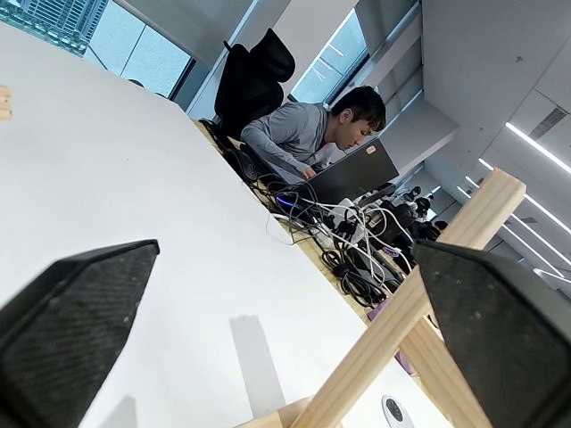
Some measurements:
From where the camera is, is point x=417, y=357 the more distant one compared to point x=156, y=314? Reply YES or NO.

NO.

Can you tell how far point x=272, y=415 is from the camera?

Approx. 19.5 centimeters.

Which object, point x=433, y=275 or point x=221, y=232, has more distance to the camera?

Point x=221, y=232.

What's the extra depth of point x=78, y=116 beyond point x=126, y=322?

Approx. 27.4 centimeters.

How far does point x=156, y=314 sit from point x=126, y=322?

Approx. 16.3 centimeters.

